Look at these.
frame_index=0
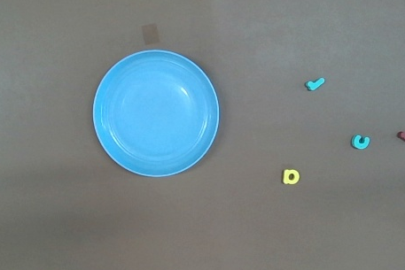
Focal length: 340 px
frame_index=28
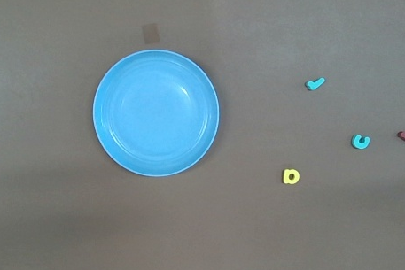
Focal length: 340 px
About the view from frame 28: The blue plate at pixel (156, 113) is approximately 19.9 centimeters in width.
